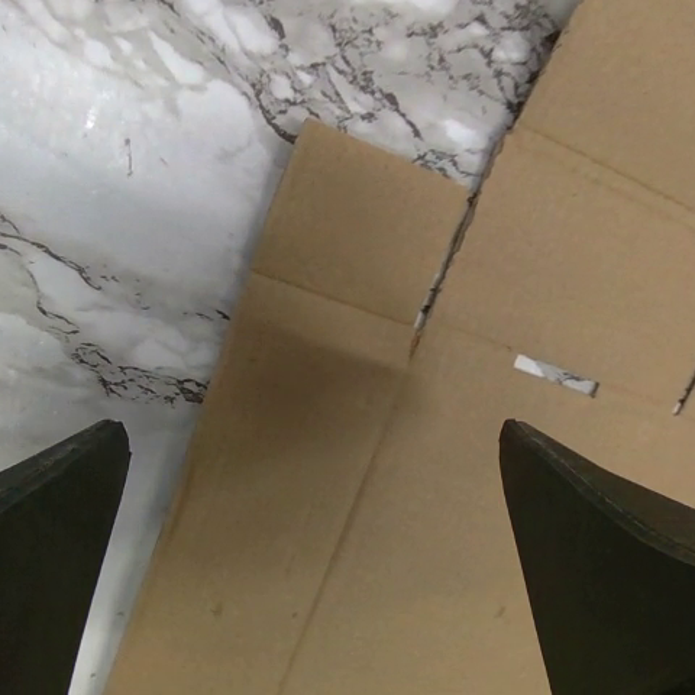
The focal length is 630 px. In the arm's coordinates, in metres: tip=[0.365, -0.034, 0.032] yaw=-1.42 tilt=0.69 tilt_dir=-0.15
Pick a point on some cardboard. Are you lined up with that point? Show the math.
Cardboard: pixel (333, 585)
Going straight down, the gripper lands at: (296, 410)
Gap right in the image ≈ 0.011 m
Gap up in the image ≈ -0.055 m
Image right, in the arm's axes = (cos(yaw), sin(yaw)) = (cos(-1.42), sin(-1.42)) = (0.150, -0.989)
Image up, in the arm's axes = (-sin(yaw), cos(yaw)) = (0.989, 0.150)
Move = gap right × image right + gap up × image up = 0.011 × (0.150, -0.989) + (-0.055) × (0.989, 0.150) = (-0.053, -0.019) m
Target = tip + move = (0.365, -0.034) + (-0.053, -0.019) = (0.312, -0.053) m
Distance to move = √((-0.053)² + (-0.019)²) = 0.056 m
Lined up (within 0.02 m)? 0.056 ≥ 0.02, so no
